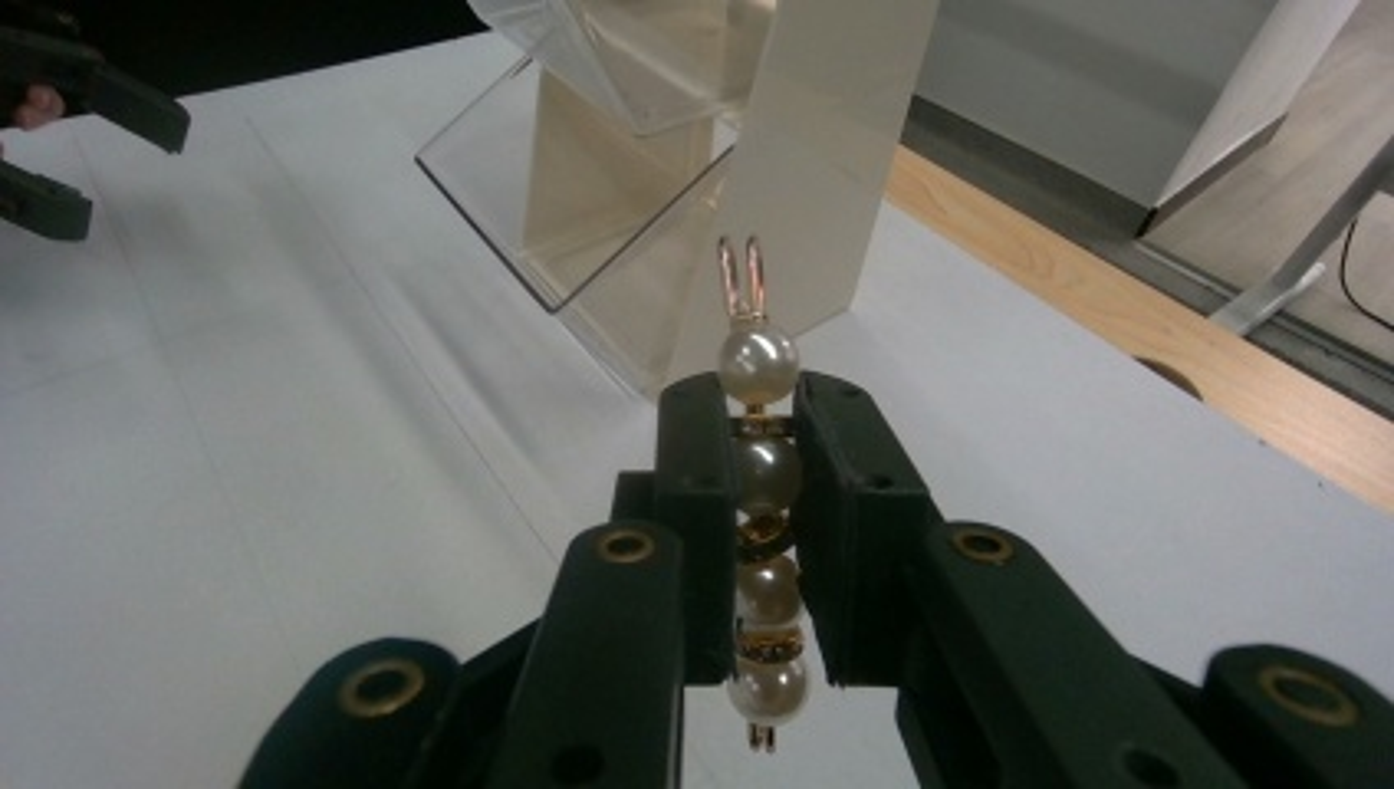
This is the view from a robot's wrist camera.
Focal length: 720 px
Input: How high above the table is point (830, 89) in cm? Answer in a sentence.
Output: Measured up from the table, point (830, 89) is at 13.2 cm.
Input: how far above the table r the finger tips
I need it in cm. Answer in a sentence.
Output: The tool tip's height over the table is 16.2 cm.
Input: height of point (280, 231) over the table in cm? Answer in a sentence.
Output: Measured up from the table, point (280, 231) is at 0.0 cm.
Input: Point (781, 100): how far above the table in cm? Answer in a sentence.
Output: Measured up from the table, point (781, 100) is at 13.3 cm.
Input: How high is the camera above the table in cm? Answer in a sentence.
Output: The lens's height over the table is 25.0 cm.
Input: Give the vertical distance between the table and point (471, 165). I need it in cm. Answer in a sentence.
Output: Point (471, 165) is 6.6 cm above the table.
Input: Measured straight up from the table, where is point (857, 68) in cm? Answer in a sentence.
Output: Point (857, 68) is 13.7 cm above the table.
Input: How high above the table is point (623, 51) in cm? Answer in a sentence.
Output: Relative to the table, the height of point (623, 51) is 12.5 cm.
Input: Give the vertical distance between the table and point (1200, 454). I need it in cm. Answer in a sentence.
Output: Relative to the table, the height of point (1200, 454) is 0.0 cm.
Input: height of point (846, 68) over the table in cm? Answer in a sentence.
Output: Measured up from the table, point (846, 68) is at 13.8 cm.
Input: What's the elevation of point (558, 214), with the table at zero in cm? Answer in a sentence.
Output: Point (558, 214) is 2.9 cm above the table.
